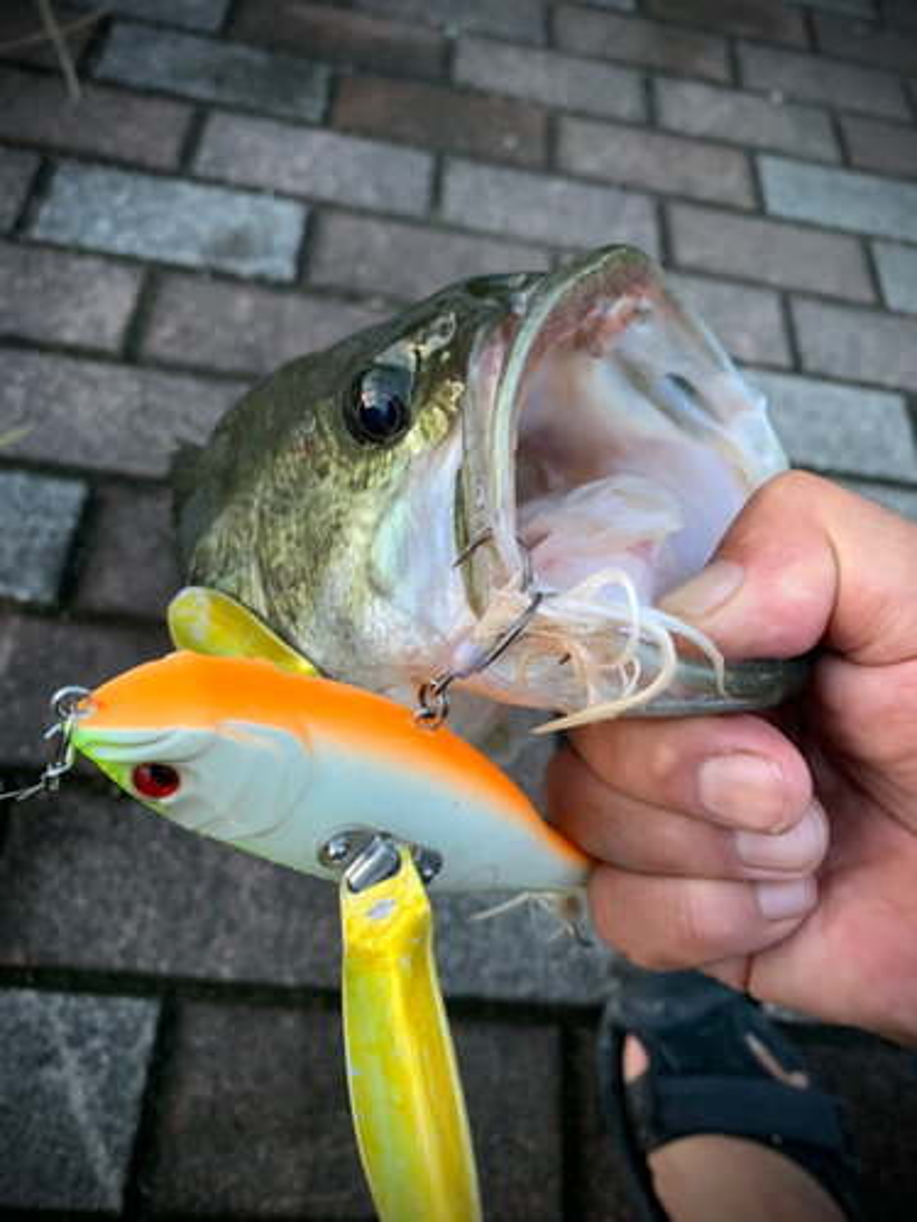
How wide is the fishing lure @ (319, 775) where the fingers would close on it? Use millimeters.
31 millimeters.
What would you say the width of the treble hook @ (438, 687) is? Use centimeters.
1.8 centimeters.
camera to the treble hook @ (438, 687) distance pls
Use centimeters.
19.9 centimeters.
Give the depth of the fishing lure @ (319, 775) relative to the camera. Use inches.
7.6 inches.
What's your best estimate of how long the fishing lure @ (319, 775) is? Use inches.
3.4 inches.
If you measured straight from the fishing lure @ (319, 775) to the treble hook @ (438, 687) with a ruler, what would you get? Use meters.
0.025 meters.
